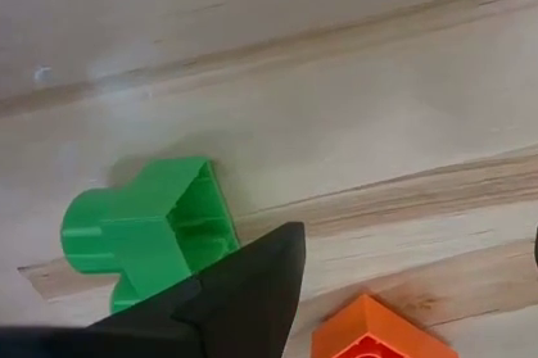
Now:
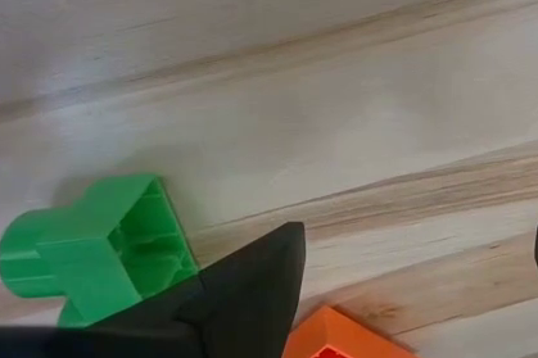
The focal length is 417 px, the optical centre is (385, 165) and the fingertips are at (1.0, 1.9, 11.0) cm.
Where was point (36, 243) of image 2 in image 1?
[95, 221]
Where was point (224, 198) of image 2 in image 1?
[269, 184]
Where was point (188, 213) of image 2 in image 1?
[235, 198]
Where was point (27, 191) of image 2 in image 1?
[87, 171]
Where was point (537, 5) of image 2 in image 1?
out of view
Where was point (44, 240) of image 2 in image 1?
[102, 219]
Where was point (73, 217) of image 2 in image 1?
[131, 197]
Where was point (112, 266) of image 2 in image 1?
[167, 245]
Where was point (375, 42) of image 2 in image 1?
[428, 30]
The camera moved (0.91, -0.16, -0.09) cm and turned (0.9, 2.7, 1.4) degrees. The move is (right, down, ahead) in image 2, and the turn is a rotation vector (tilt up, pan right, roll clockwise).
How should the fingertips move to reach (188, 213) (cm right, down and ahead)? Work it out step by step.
Match in image 1: (235, 198)
Lens distortion: small
Without the rotation = (235, 198) rotated by (-0.9, -2.7, -1.4) degrees = (213, 209)
Disparity in x = 213 - 188 = 25 px
Pixels from centre = 213 - 385 = -172 px
Depth = (focal length × move right - pixels from centre × move ahead) / disparity = (417 × 0.91 - (-172) × (-0.09)) / 25 = (379.47 - 15.48) / 25 = 363.99 / 25 = 14.6 cm
Right of the camera = (x - centre x) × depth / focal length = (188 - 385) × 14.6 / 417 = -6.9 cm
Down from the camera = (y - centre y) × depth / focal length = (213 - 165) × 14.6 / 417 = 1.7 cm
Offset = (right, down, depth) - fingertips = (-6.9, 1.7, 14.6) - (1.0, 1.9, 11.0) = (-7.9, -0.2, 3.6) cm
Would closing now pinch that exact spot? no
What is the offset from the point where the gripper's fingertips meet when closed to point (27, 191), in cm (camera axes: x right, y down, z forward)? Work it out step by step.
Match in image 1: (87, 171)
Lens distortion: small
Without the rotation = (87, 171) rotated by (-0.9, -2.7, -1.4) degrees = (56, 186)
Disparity in x = 56 - 27 = 29 px
Pixels from centre = 56 - 385 = -329 px
Depth = (focal length × move right - pixels from centre × move ahead) / disparity = (417 × 0.91 - (-329) × (-0.09)) / 29 = (379.47 - 29.61) / 29 = 349.86 / 29 = 12.1 cm
Right of the camera = (x - centre x) × depth / focal length = (27 - 385) × 12.1 / 417 = -10.4 cm
Down from the camera = (y - centre y) × depth / focal length = (191 - 165) × 12.1 / 417 = 0.8 cm
Offset = (right, down, depth) - fingertips = (-10.4, 0.8, 12.1) - (1.0, 1.9, 11.0) = (-11.4, -1.1, 1.1) cm
Would closing now pinch that exact spot? no
